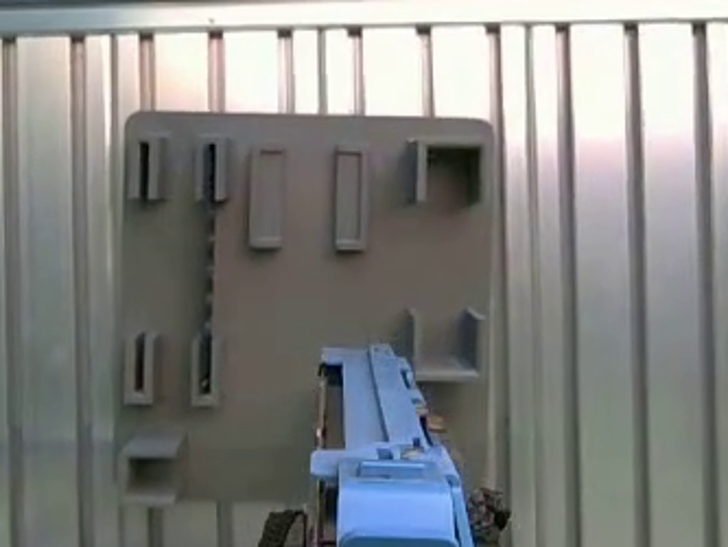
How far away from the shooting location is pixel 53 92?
0.48 meters

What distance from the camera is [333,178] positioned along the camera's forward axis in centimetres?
47.9

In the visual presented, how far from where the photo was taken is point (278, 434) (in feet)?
1.62

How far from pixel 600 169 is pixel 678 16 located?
9.9 cm

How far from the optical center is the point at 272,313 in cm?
48.4

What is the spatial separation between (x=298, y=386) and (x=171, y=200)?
12.5 centimetres

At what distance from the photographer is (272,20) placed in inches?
18.88

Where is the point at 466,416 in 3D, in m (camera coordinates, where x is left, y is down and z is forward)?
(-0.057, 0.080, 0.500)

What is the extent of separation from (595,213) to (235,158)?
0.21m

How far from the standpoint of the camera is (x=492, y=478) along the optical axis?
50.8 cm

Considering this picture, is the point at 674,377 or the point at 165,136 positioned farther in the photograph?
the point at 674,377

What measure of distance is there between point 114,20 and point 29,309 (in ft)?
0.56

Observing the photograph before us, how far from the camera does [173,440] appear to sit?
46.7cm

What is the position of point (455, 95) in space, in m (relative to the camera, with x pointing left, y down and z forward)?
(-0.052, -0.101, 0.489)

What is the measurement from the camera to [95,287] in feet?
1.59

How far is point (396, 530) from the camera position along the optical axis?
131mm

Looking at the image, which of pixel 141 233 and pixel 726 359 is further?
pixel 726 359

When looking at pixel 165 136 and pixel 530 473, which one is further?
pixel 530 473

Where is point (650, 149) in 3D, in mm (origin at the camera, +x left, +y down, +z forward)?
(-163, -71, 497)

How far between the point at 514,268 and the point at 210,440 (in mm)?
196

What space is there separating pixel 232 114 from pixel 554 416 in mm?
250
